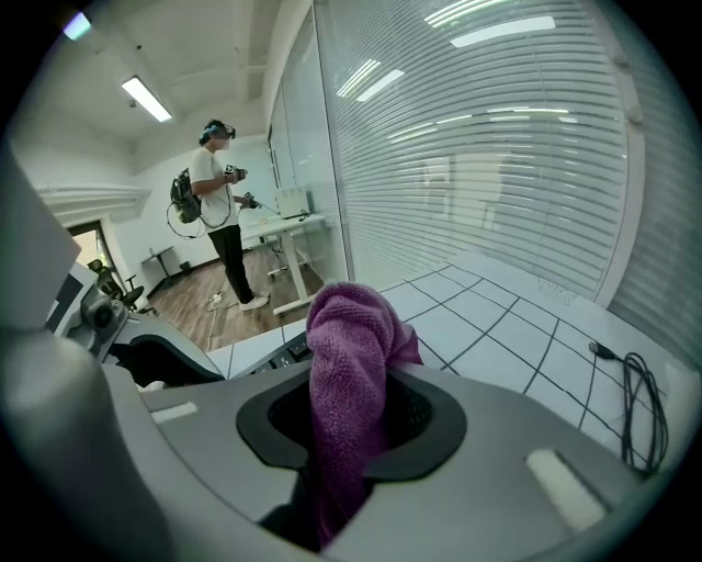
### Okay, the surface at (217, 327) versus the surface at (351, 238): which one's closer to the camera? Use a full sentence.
Checking the surface at (217, 327) against the surface at (351, 238), the one with less depth is the surface at (351, 238).

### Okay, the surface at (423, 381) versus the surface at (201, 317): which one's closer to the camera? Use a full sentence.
Checking the surface at (423, 381) against the surface at (201, 317), the one with less depth is the surface at (423, 381).

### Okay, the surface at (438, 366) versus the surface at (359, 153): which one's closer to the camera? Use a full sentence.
Checking the surface at (438, 366) against the surface at (359, 153), the one with less depth is the surface at (438, 366).

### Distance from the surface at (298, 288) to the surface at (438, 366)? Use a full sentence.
Measured point to point, the surface at (438, 366) and the surface at (298, 288) are 146.0 cm apart.

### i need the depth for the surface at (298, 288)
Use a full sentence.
The surface at (298, 288) sits 147.8 cm from the camera.

